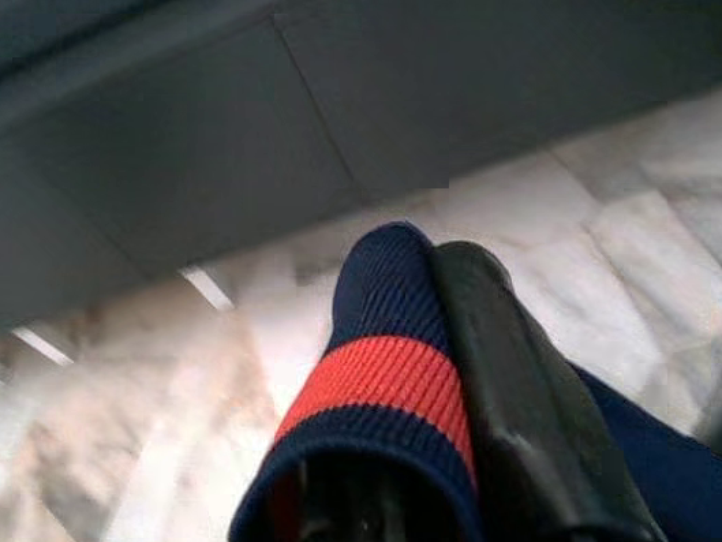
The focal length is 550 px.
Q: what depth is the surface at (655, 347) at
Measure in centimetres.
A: Close to 77.5 cm.
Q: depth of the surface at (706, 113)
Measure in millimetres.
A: That's 970 mm.
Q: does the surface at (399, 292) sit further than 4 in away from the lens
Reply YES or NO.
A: NO
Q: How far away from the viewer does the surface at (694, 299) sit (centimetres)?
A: Around 79.4 cm.
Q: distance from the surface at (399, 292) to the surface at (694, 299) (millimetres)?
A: Looks like 864 mm.
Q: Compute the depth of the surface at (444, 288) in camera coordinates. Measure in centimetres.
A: The surface at (444, 288) sits about 7.7 cm away.
